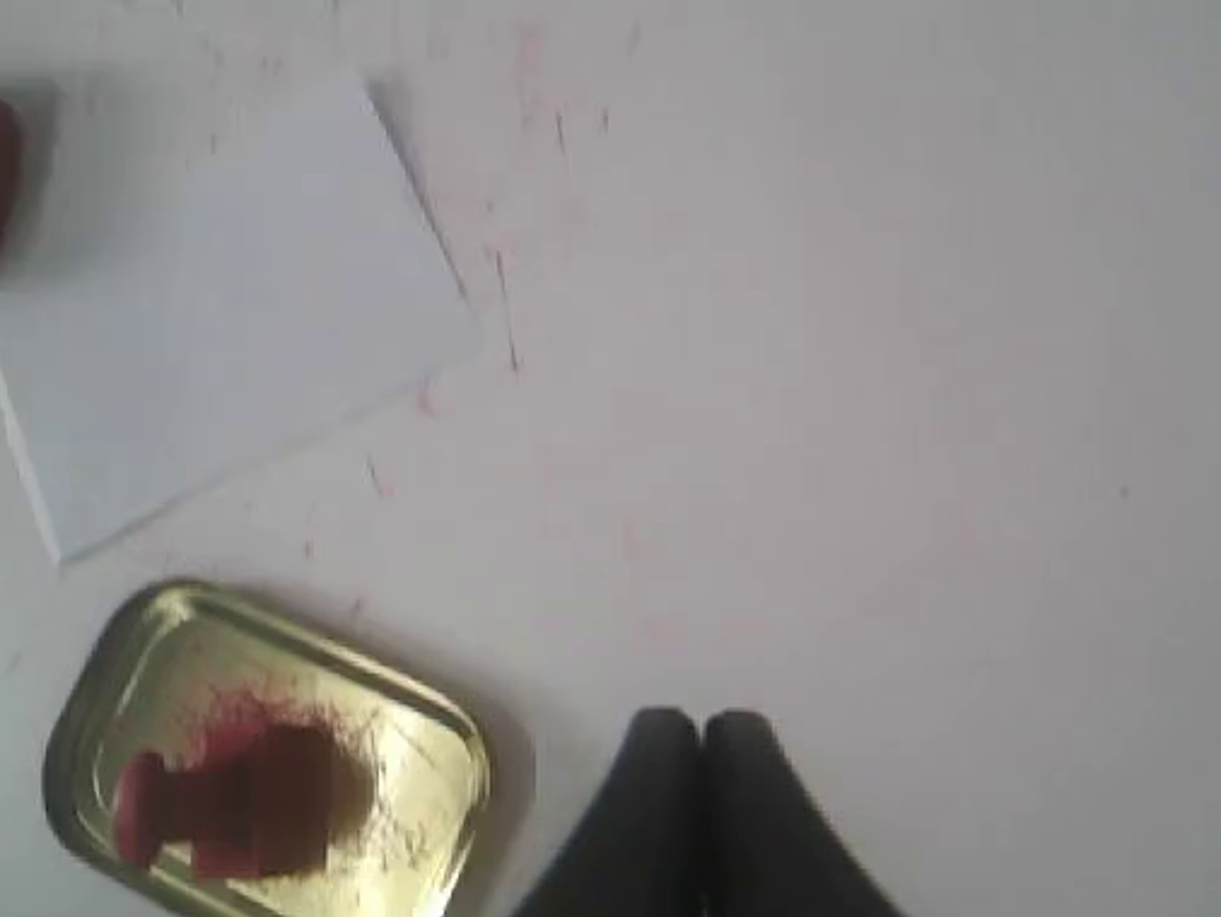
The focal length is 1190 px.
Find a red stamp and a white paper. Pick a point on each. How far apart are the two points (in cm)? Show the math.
Red stamp: at (218, 809), depth ≈ 29.5 cm
White paper: at (218, 302), depth ≈ 37.2 cm
Difference across the image ≈ 14.2 cm
Depth difference = 37.2 - 29.5 = 7.7 cm
Total distance = √(difference across the image² + depth difference²) = √(14.2² + 7.7²) = 16.2 cm
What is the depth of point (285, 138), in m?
0.379
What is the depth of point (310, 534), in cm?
34.5
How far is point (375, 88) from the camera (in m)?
0.375
